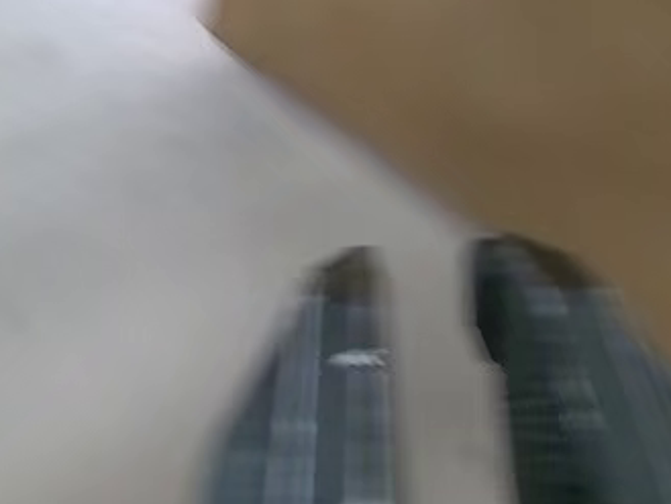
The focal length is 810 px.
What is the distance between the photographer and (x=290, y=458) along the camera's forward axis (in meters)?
0.07

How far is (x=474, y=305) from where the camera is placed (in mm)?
94

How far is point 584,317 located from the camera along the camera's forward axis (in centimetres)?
7.5

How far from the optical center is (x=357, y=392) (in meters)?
0.07

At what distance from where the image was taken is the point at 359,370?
0.238ft
